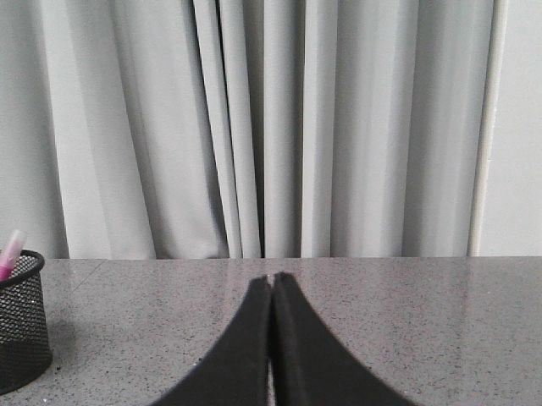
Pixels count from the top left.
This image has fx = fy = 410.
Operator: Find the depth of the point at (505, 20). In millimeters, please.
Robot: around 564 millimeters
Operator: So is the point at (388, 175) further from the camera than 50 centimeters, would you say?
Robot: yes
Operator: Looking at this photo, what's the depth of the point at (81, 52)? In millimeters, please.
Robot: around 560 millimeters
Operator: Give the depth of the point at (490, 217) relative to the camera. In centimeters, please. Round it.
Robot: around 63 centimeters
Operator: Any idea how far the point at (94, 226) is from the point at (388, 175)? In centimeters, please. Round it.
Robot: around 45 centimeters
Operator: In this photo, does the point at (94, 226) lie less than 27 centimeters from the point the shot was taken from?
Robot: no
